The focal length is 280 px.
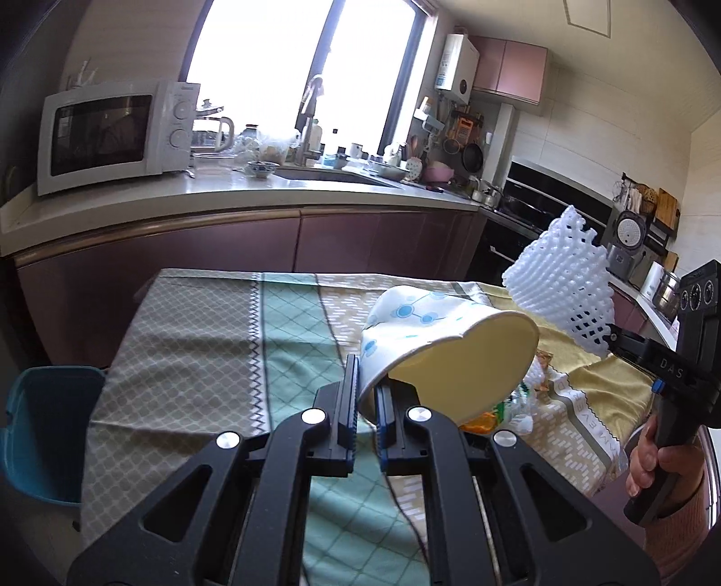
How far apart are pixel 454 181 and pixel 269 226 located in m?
1.775

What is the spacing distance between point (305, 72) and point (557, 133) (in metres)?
1.901

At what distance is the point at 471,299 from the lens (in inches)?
20.12

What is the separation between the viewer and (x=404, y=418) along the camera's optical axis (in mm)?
79

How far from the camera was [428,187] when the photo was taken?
170.9cm

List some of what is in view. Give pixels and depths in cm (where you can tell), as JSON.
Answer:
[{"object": "patterned cloth", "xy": [216, 343], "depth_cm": 26.2}, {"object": "white paper cup", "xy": [433, 343]}, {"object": "blue bin", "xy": [41, 433]}, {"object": "oven", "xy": [527, 212], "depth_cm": 157.8}]

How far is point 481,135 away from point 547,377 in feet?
7.434

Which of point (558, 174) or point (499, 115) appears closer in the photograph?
point (558, 174)

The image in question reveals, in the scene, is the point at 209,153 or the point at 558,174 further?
the point at 558,174

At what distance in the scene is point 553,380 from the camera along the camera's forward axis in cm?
33.6

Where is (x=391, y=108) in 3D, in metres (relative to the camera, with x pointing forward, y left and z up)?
(1.620, -0.191, 1.259)

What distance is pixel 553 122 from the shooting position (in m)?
1.533

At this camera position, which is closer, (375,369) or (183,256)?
(375,369)

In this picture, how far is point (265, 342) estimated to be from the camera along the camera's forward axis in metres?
0.286

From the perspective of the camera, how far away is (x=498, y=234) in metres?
1.629

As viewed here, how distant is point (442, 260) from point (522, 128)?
56.75 inches

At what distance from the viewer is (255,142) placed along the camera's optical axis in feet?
3.146

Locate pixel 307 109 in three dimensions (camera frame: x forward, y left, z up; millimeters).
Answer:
(856, 210, 671)
